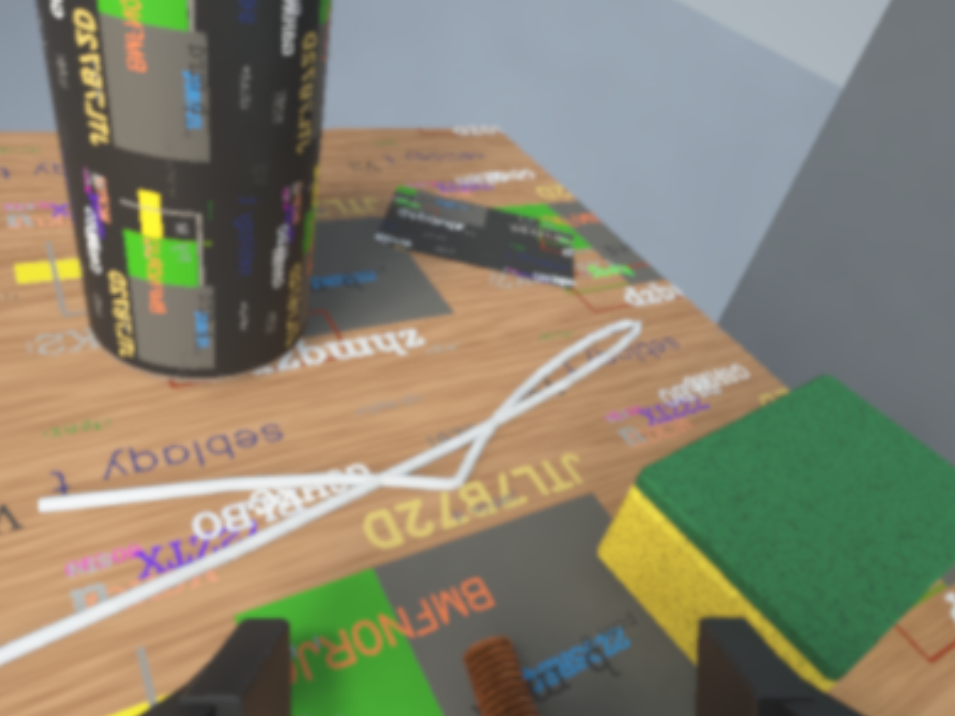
The approach-axis offset between the TCP and the sponge located at (798, 527) is 3.1 cm.
The approach-axis offset between the TCP and the can located at (188, 114) is 2.5 cm.
The approach-axis offset between the TCP and the card located at (478, 237) is 18.1 cm.
The approach-axis offset between the TCP and the point at (153, 348) is 6.4 cm.
The approach-axis offset between the TCP and the point at (385, 709) is 1.2 cm.
The approach-axis offset between the TCP and the point at (542, 527) is 6.0 cm.
